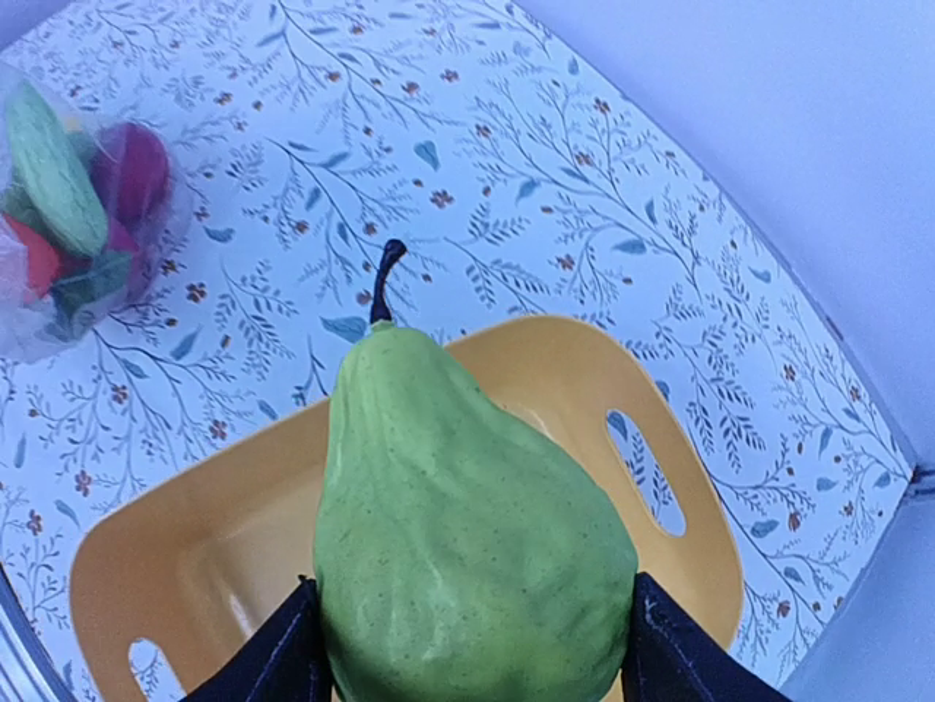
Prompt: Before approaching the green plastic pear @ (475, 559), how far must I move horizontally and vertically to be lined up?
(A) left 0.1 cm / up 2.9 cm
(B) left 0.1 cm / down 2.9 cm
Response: A

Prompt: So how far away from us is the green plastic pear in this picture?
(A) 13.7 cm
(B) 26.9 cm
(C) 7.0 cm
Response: C

